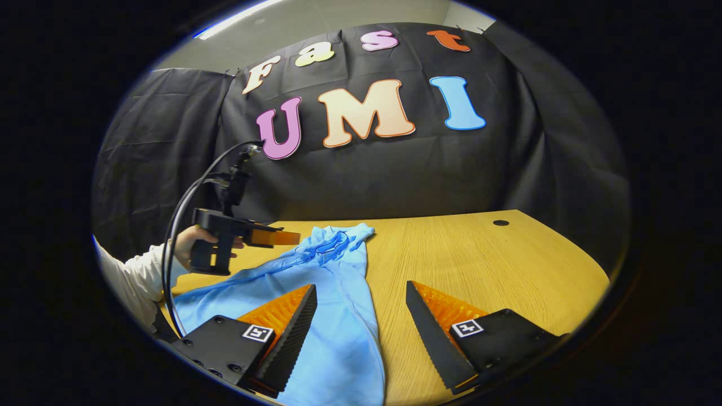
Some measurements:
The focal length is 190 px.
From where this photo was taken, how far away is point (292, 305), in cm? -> 10.1 cm
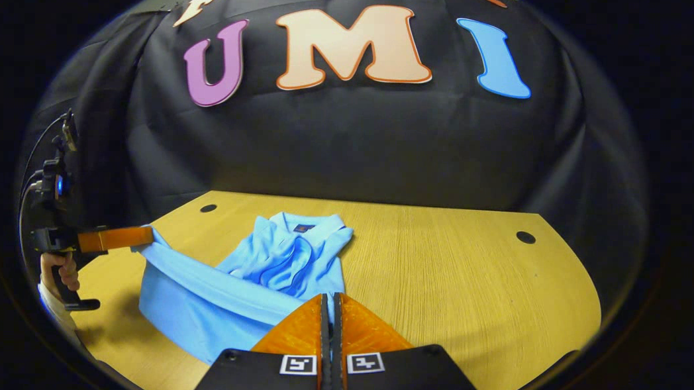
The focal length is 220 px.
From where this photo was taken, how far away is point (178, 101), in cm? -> 46.6 cm
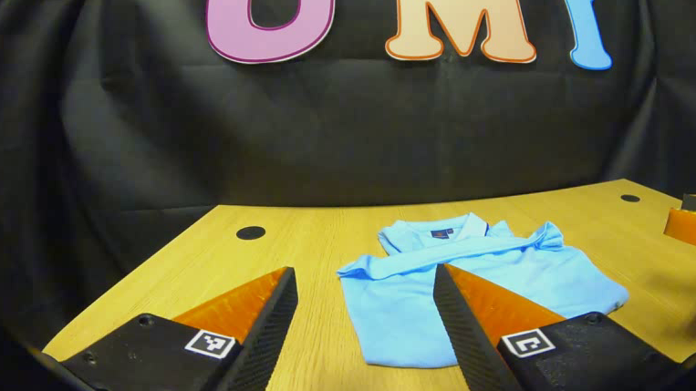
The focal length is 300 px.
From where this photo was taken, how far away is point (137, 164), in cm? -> 55.3 cm
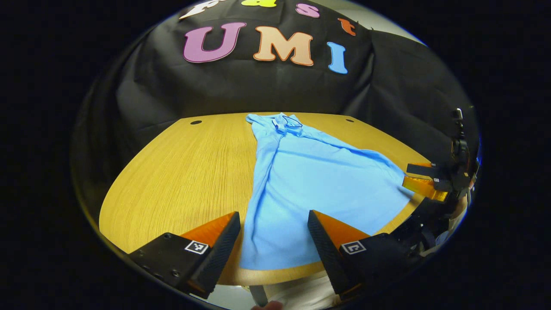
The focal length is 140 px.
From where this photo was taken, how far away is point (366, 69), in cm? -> 58.3 cm
